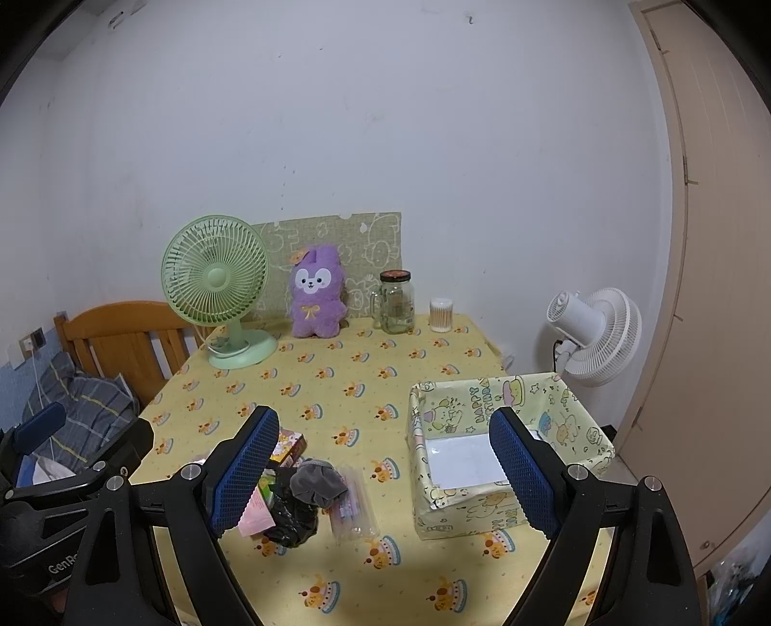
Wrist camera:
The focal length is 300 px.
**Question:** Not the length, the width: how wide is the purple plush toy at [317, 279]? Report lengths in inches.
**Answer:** 5 in

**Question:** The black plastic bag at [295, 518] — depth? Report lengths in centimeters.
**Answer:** 25 cm

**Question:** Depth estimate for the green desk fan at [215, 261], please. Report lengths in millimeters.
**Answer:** 463 mm

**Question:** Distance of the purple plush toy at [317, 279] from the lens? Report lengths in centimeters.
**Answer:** 68 cm

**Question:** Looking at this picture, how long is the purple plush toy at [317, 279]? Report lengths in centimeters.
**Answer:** 22 cm

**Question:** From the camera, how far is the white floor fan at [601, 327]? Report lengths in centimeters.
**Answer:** 63 cm

